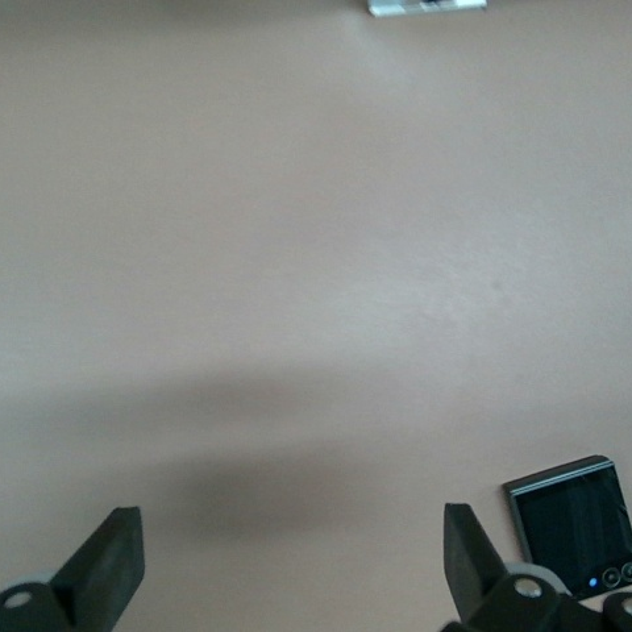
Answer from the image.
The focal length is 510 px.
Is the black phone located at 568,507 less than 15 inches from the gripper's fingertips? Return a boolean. True
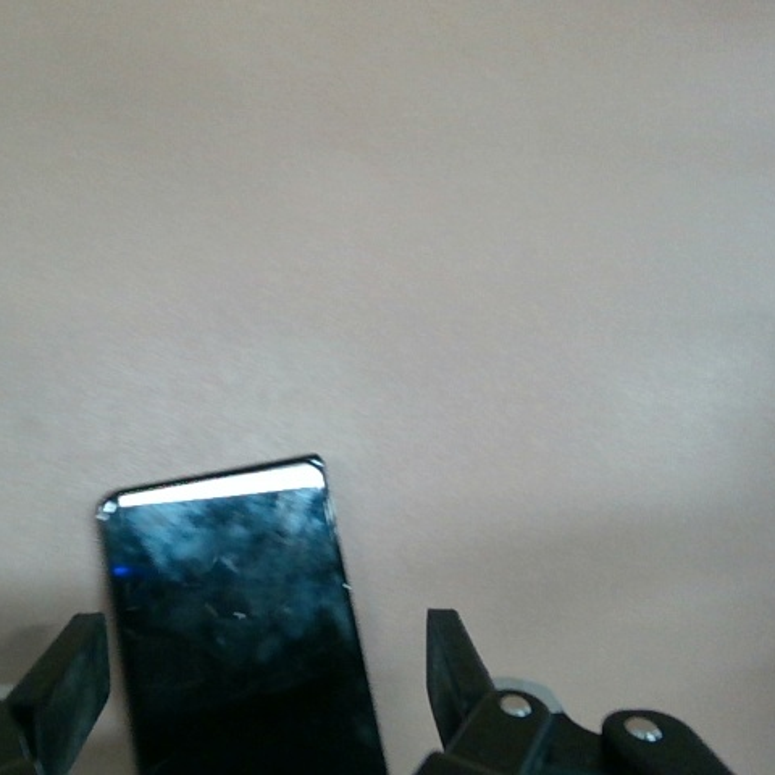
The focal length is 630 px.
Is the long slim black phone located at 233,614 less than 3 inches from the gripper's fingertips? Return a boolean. True
